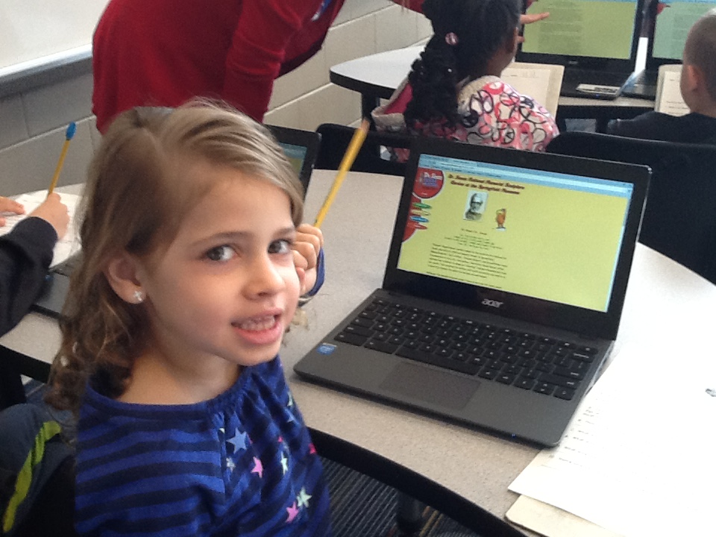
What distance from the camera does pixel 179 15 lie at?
167 centimetres

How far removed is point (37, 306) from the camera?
1.23 meters

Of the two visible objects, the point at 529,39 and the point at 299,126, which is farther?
the point at 299,126

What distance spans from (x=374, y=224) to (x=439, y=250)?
1.32ft

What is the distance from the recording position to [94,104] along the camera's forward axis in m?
1.86

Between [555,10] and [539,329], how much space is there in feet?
6.37

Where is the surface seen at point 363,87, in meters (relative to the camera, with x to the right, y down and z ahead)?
(0.02, -0.65, 2.76)

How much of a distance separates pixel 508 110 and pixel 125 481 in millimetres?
1533

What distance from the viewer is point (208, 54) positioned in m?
1.72

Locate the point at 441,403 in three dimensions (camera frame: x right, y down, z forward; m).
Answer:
(0.10, 0.17, 0.96)

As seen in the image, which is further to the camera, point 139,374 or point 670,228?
point 670,228

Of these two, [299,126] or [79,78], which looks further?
[299,126]

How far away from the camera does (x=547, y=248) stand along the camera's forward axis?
1.11 meters

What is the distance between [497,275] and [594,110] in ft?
5.14

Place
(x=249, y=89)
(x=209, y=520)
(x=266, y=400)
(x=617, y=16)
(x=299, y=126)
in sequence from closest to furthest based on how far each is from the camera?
(x=209, y=520), (x=266, y=400), (x=249, y=89), (x=617, y=16), (x=299, y=126)

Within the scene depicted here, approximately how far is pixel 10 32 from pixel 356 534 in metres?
1.62

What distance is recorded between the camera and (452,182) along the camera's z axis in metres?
1.18

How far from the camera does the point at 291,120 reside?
3637 mm

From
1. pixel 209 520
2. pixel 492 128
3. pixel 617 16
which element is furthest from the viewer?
pixel 617 16

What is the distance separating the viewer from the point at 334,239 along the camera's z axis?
4.95 ft

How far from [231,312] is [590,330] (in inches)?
22.0

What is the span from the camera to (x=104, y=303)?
2.74ft

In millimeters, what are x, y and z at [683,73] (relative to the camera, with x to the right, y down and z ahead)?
(884, -530, 2082)
